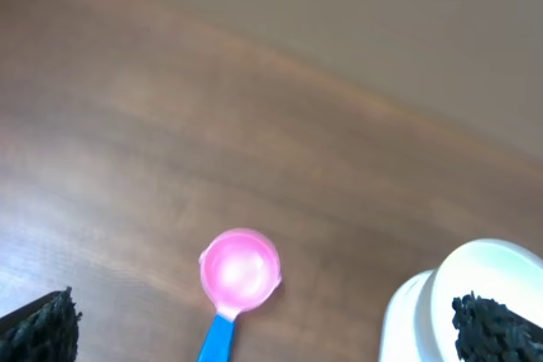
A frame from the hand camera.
[request] Width across the pink scoop located at (x=240, y=264), please. Reply in plain English.
[reply] That'd be about 0.075 meters.
[request] Estimate depth: the pink scoop located at (x=240, y=264). Reply in plain English.
[reply] Around 0.418 meters.
